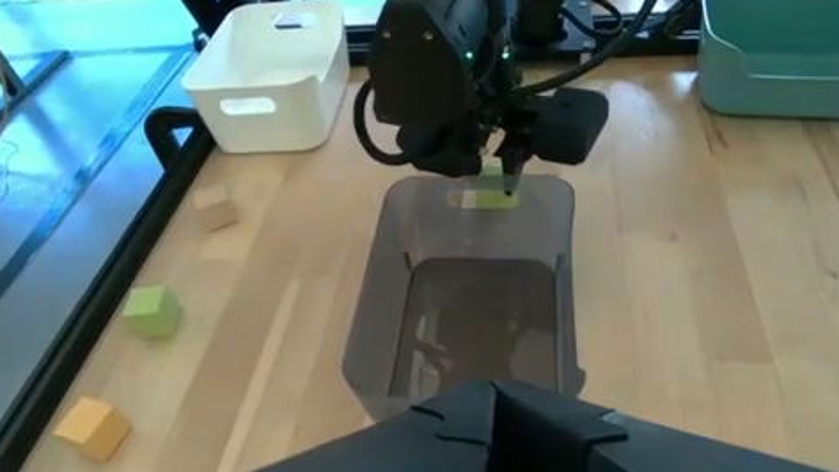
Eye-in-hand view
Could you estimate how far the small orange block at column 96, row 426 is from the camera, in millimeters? ~391 millimeters.
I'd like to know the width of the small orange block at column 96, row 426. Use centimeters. ~3.9 centimeters.
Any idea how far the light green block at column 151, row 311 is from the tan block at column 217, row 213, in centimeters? ~13.1 centimeters.
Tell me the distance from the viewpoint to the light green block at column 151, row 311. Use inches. ~17.9 inches.
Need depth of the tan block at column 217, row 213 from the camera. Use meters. ~0.547 meters.
